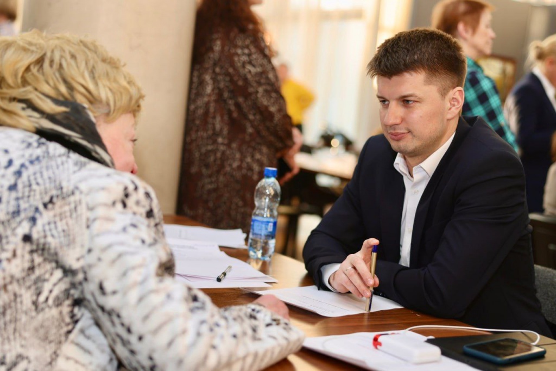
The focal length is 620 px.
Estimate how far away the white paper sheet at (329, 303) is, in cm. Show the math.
Edges: (258, 291), (386, 310)
Physical size ≈ 32.7 cm
Apparent size = √((386 - 258)² + (310 - 291)²) = 129 px
Depth = focal length × physical size / apparent size = 620 × 32.7 / 129 = 157.2 cm
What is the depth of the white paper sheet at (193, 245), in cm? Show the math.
Edges: (168, 244), (219, 248)
Physical size ≈ 16.2 cm
Apparent size = √((219 - 168)² + (248 - 244)²) = 51 px
Depth = focal length × physical size / apparent size = 620 × 16.2 / 51 = 196.9 cm
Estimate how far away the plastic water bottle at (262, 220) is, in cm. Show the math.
Edges: (270, 167), (259, 260)
Physical size ≈ 31.1 cm
Apparent size = √((270 - 259)² + (260 - 167)²) = 94 px
Depth = focal length × physical size / apparent size = 620 × 31.1 / 94 = 205.1 cm
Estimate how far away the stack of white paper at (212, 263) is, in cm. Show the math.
Edges: (175, 269), (275, 280)
Physical size ≈ 28.1 cm
Apparent size = √((275 - 175)² + (280 - 269)²) = 101 px
Depth = focal length × physical size / apparent size = 620 × 28.1 / 101 = 172.5 cm
